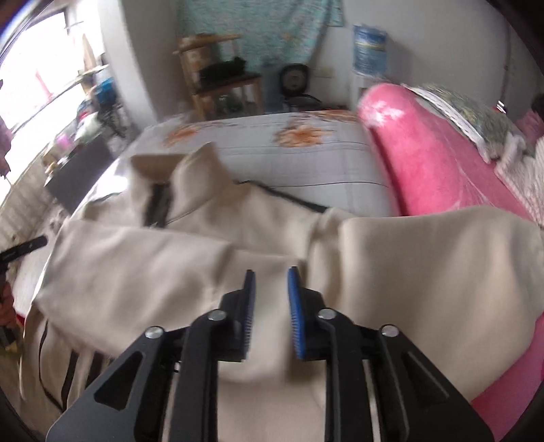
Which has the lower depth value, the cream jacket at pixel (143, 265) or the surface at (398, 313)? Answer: The surface at (398, 313).
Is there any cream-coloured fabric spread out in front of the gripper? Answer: Yes, a large piece of cream fabric is spread out there.
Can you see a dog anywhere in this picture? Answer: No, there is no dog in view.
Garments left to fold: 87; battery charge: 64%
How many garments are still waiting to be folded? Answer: There are 87 garments left to fold.
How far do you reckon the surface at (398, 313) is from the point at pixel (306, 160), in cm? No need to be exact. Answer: 23 cm.
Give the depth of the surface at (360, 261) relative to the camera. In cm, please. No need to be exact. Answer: 13 cm.
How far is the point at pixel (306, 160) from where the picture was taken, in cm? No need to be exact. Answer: 29 cm.
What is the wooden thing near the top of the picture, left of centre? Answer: It looks like a wooden chair.
